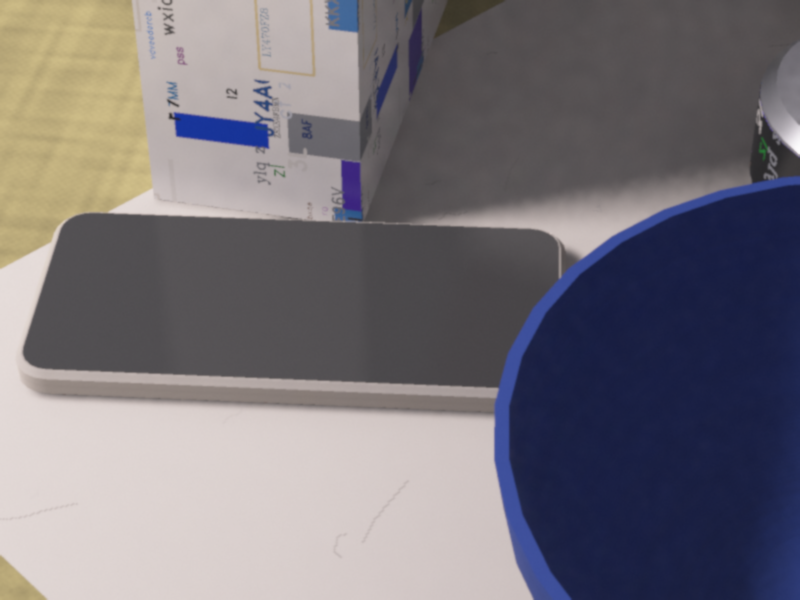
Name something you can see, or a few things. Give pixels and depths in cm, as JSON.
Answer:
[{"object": "phone", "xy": [283, 310], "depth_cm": 50.4}]

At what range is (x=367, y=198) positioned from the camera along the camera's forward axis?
1.789 ft

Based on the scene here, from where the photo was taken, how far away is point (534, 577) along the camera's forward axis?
360 mm

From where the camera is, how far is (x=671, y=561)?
1.436ft

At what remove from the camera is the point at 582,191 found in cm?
55.6

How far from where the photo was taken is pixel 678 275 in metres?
0.448

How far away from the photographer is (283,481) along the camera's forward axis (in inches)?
18.46

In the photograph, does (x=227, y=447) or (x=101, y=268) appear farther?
(x=101, y=268)

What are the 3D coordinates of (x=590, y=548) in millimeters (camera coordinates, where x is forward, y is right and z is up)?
(421, 42, -54)

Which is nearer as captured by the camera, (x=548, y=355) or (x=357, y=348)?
(x=548, y=355)

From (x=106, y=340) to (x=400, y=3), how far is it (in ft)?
0.443

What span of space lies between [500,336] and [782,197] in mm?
86

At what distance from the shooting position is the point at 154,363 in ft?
1.604

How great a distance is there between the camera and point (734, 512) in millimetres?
451

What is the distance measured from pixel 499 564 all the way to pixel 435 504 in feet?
0.079

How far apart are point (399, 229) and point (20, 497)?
13.1 centimetres

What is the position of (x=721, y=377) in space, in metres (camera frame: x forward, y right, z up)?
(0.458, 0.077, -0.018)

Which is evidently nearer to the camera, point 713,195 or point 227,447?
point 713,195
